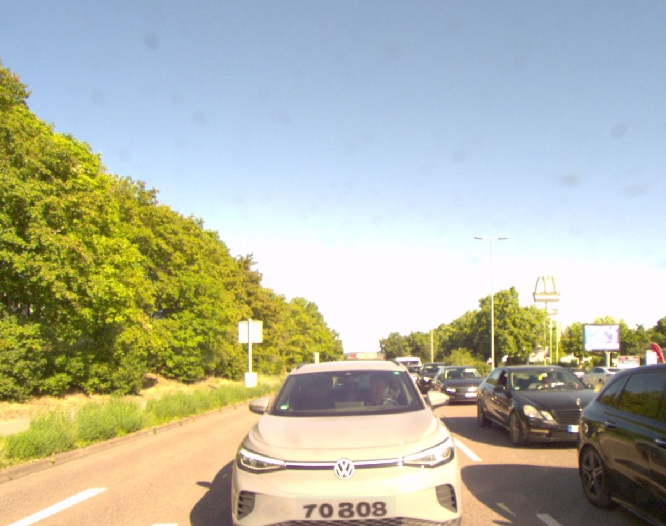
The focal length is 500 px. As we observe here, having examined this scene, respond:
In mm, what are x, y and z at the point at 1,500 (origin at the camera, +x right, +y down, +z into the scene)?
(-4574, 3282, 6725)

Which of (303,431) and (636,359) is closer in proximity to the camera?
(303,431)

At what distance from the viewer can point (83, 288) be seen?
1567 cm

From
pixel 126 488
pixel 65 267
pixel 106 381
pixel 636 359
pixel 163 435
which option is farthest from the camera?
pixel 636 359

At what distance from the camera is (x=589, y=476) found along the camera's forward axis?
4.80 meters

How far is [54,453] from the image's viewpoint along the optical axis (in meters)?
8.64

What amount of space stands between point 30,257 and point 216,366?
797 inches

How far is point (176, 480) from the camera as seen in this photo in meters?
7.47

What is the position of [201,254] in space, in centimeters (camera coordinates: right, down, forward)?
(-812, -32, 3292)

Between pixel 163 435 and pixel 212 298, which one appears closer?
pixel 163 435

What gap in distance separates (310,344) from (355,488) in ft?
236

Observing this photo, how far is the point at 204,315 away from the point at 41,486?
2293cm

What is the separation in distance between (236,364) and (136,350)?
18.6 meters

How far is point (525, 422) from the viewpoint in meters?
8.21

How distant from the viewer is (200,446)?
10.8m

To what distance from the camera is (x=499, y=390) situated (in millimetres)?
10370

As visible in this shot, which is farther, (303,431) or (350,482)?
(303,431)

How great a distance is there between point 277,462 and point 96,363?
18.2 m

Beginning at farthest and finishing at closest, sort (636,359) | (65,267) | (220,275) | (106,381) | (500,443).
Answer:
1. (636,359)
2. (220,275)
3. (106,381)
4. (65,267)
5. (500,443)

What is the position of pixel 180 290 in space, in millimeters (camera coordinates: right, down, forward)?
(-8673, 1743, 29859)

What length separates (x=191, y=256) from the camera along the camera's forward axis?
115 feet

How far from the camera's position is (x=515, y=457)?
8.06 m

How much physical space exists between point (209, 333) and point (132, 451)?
20.5 meters
